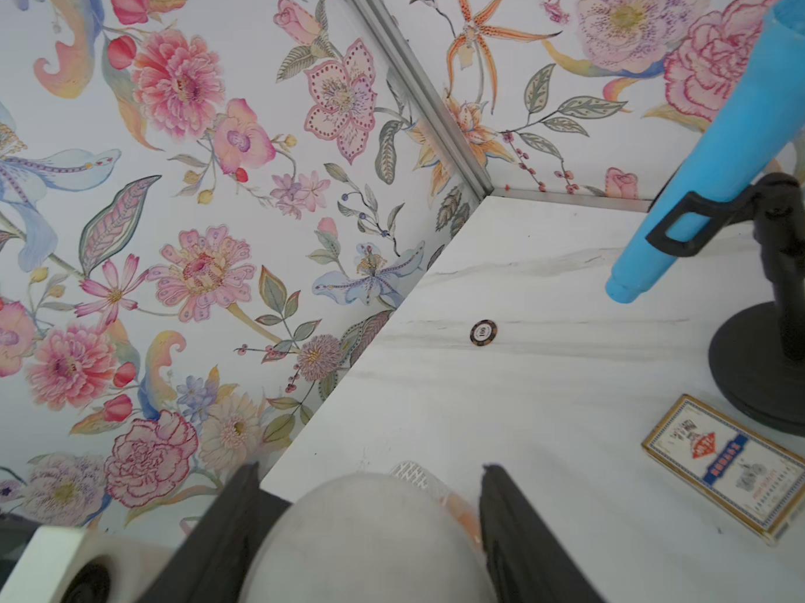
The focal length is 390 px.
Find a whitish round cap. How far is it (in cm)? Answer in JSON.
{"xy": [368, 543], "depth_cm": 7.8}
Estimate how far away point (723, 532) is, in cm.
29.3
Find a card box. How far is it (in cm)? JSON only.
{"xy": [733, 470], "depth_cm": 29.7}
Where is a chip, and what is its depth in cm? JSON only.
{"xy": [483, 332], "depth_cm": 56.0}
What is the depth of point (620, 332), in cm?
43.4
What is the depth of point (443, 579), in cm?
7.6
